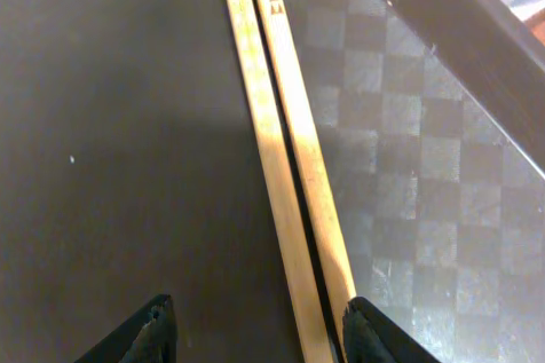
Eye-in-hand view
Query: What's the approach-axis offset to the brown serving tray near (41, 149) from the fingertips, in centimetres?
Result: Approx. 3.5 cm.
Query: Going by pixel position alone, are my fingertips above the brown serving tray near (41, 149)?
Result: No.
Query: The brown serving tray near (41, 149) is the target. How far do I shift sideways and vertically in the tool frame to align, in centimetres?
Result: 6.6 cm to the left, then 3.2 cm up.
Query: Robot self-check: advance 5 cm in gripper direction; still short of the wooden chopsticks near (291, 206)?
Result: no
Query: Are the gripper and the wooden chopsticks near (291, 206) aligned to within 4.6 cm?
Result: yes
